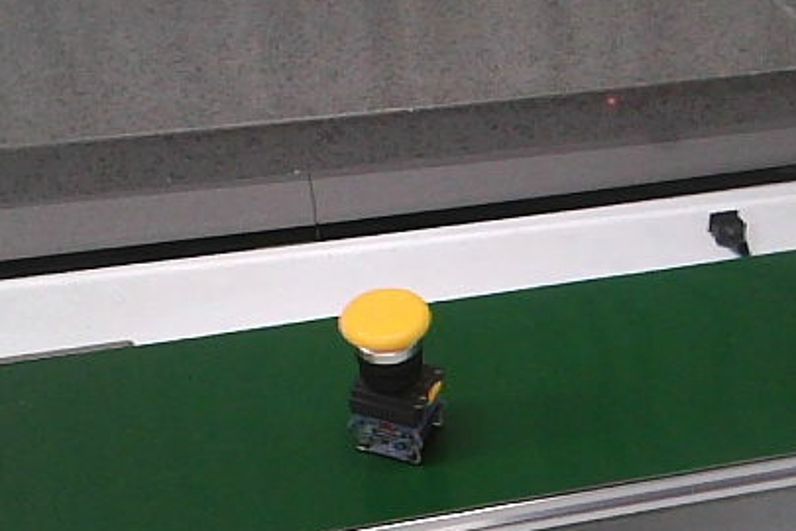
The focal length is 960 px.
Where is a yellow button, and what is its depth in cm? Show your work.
Position in the image: (384, 319)
Opposite edges: (339, 321), (429, 321)
Size in the image = 429 - 339 = 90 px
Physical size ≈ 3.7 cm
Depth = focal length · physical size / size in the image = 960 · 3.7 / 90 = 39.5 cm
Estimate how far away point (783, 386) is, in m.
0.47
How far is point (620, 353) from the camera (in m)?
0.49
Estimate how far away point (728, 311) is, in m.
0.51
